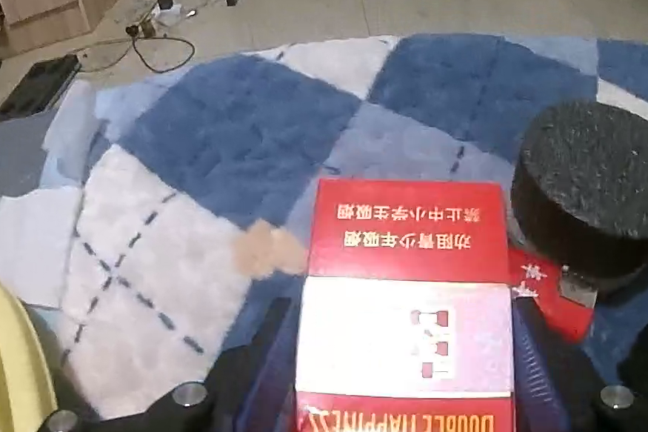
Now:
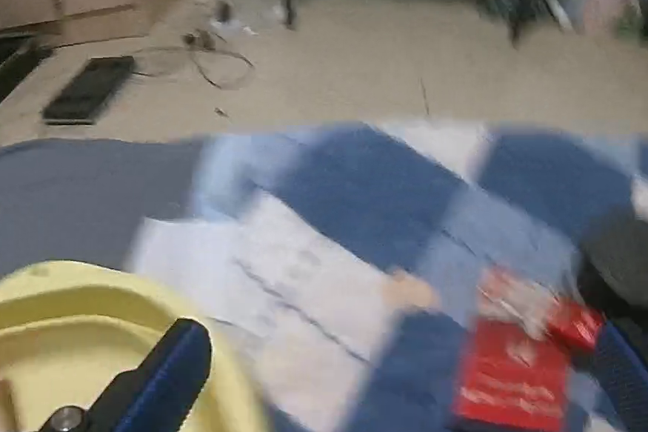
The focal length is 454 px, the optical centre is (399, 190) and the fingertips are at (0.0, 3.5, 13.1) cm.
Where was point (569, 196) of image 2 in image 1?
[504, 104]
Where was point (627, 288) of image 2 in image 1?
[594, 210]
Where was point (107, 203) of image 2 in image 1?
out of view
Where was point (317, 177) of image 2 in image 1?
[172, 119]
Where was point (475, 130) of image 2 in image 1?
[376, 39]
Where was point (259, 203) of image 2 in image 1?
[104, 159]
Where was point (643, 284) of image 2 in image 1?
[617, 203]
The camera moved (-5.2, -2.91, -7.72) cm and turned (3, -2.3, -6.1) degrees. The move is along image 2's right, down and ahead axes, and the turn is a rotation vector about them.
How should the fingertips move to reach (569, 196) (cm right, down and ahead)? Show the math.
In image 1: (504, 104)
Lens distortion: small
With the camera's turn undone = (504, 104) rotated by (-3, 2.3, 6.1) degrees = (530, 140)
Parallax in y = 140 − 196 = -56 px
Pixels from centre = 140 − 190 = -50 px
Depth = (focal length × move down − pixels from centre × move ahead) ÷ parallax = (454 × (-2.91) − (-50) × (-7.72)) ÷ (-56) = (-1321.14 − 386) ÷ (-56) = -1707.14 ÷ (-56) = 30.5 cm
Right of the camera ≈ 12.0 cm
Down from the camera ≈ 0.4 cm
Offset = (right, down, depth) − fingertips = (12.0, 0.4, 30.5) − (0.0, 3.5, 13.1) = (12.0, -3.1, 17.4) cm
Between the fingers? no
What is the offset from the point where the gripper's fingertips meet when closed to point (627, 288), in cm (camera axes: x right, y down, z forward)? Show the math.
In image 1: (594, 210)
Lens distortion: too large to triangulate
Estimated depth ≈ 20.5 cm
Right of the camera ≈ 11.6 cm
Down from the camera ≈ 5.0 cm
Offset = (right, down, depth) − fingertips = (11.6, 5.0, 20.5) − (0.0, 3.5, 13.1) = (11.6, 1.5, 7.4) cm
Between the fingers? no
